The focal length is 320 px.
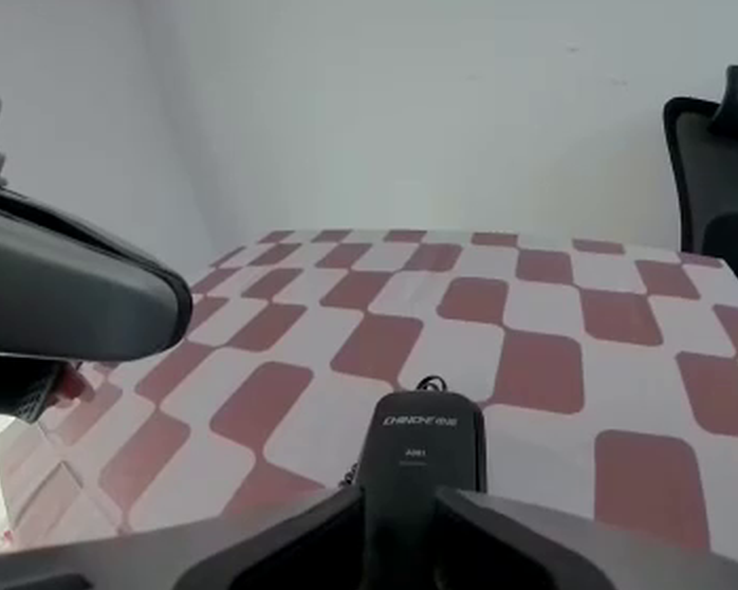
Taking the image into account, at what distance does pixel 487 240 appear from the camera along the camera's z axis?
16.81 inches

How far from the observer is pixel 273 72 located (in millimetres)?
973

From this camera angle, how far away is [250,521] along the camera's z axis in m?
0.072

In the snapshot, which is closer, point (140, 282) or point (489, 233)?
point (140, 282)

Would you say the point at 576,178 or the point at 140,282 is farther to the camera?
the point at 576,178

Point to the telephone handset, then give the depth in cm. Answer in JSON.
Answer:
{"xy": [421, 434], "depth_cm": 12.5}

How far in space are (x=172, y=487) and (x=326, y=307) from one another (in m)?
0.226

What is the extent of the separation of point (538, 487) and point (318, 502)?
12.9cm

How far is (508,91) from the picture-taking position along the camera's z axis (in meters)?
0.746

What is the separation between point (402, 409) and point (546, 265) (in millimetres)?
296

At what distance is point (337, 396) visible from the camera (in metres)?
0.236

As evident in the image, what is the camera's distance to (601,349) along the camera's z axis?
216mm

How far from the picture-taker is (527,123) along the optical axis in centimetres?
76.8

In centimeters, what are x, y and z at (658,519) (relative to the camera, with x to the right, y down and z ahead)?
(15.1, 11.5, 10.4)

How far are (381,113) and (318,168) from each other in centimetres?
30.3

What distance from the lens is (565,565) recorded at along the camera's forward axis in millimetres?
45

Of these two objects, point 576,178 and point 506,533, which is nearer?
point 506,533

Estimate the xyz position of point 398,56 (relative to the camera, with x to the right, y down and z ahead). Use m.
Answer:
(0.072, -0.684, 0.809)
